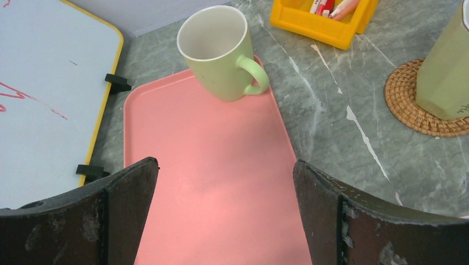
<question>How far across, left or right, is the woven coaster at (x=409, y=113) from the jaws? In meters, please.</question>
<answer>0.208 meters to the right, approximately.</answer>
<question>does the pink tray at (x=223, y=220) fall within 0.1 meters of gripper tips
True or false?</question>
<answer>false</answer>
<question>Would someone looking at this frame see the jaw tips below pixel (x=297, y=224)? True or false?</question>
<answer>False.</answer>
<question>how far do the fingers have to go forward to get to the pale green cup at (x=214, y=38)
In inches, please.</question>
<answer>That'd be 8.0 inches.</answer>
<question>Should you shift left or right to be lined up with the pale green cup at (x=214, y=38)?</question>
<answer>My answer: left.</answer>
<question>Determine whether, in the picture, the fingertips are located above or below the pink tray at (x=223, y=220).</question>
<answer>The fingertips appear above the pink tray at (x=223, y=220) in the picture.</answer>
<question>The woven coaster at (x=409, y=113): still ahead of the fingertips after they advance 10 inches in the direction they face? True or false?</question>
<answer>false</answer>
